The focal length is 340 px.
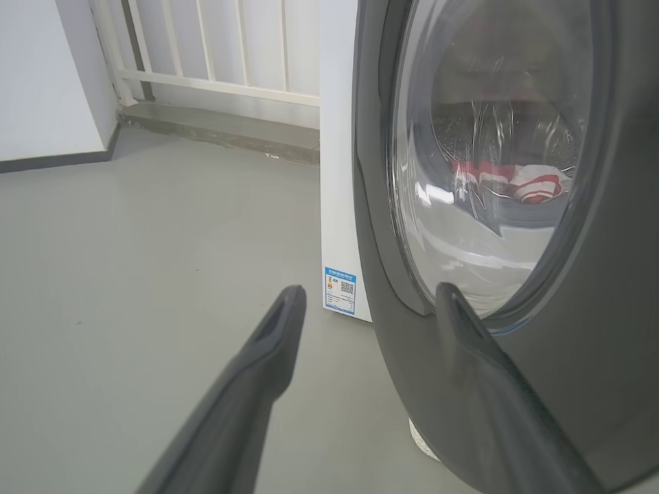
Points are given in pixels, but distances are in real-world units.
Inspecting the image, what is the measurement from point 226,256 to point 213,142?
2.773ft

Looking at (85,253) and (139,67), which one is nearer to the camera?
(85,253)

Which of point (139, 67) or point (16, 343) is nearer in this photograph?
point (16, 343)

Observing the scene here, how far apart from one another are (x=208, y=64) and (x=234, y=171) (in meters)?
0.459

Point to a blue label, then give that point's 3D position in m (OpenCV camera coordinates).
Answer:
(341, 290), at (0.026, 0.089, 0.669)

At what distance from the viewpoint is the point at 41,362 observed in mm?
652

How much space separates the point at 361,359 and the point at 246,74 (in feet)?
4.079

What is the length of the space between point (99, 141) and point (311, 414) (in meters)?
1.410

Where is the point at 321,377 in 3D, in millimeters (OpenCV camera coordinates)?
(-14, 242, 610)

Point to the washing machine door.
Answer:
(651, 241)

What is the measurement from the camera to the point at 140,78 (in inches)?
61.85

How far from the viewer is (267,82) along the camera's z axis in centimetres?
139.0

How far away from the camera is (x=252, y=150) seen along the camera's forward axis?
1.486 m

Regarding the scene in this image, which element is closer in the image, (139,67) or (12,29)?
(12,29)

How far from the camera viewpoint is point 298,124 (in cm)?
150.2

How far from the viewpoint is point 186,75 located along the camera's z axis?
150.7cm

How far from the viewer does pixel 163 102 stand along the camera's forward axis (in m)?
1.717

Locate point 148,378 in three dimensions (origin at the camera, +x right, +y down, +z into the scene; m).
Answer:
(-0.322, 0.237, 0.620)

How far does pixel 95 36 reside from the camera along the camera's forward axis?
57.23 inches
